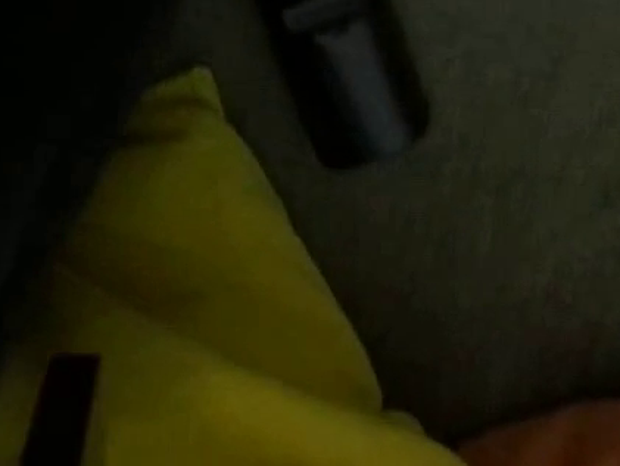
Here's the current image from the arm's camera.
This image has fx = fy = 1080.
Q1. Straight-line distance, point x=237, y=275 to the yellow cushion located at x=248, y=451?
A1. roughly 3.3 inches

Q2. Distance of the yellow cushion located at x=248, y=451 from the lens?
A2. roughly 13.1 inches

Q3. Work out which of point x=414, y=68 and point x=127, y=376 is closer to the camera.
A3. point x=127, y=376

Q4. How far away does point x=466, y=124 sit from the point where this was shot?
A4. roughly 17.2 inches

